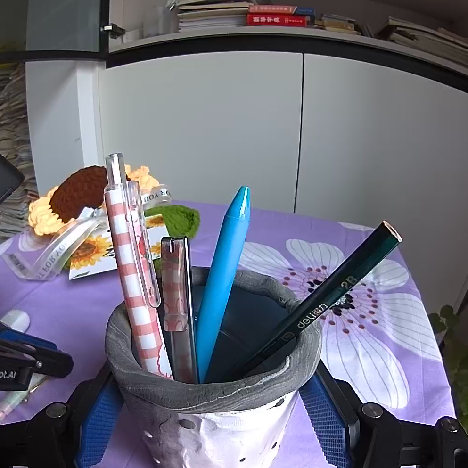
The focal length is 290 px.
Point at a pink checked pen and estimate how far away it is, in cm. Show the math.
Location: (134, 283)
Opposite edges: (118, 271), (153, 264)
Size in the image = sqrt((153 - 118)^2 + (271 - 264)^2) = 36 px
True size ≈ 1.2 cm
Distance = focal length * true size / size in the image = 290 * 1.2 / 36 = 9.7 cm
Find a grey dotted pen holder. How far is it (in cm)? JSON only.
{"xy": [216, 430], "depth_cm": 7.4}
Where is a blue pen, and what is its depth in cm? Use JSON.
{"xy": [224, 278], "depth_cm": 10.8}
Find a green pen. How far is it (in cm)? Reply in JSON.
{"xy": [12, 406], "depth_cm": 15.1}
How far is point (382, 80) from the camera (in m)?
0.43
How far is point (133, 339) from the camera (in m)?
0.09
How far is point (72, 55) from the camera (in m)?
0.48
